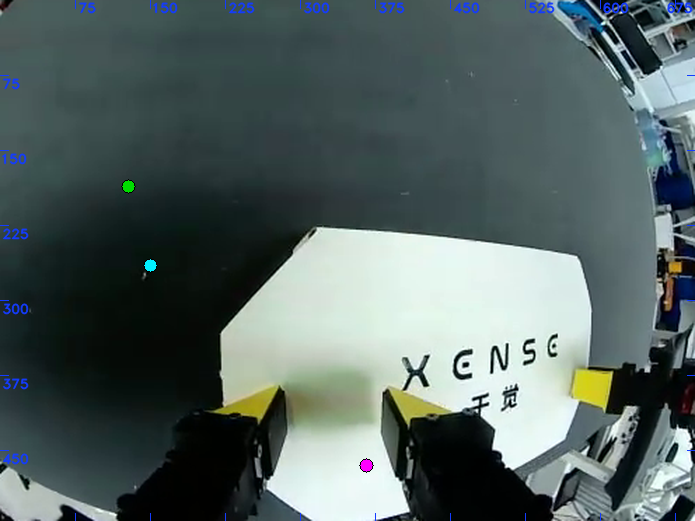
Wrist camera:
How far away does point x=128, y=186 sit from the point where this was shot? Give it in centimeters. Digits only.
12.9
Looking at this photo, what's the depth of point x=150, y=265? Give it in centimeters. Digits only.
13.2
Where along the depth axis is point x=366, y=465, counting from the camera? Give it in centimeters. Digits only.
12.7
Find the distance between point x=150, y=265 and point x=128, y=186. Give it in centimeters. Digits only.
4.8
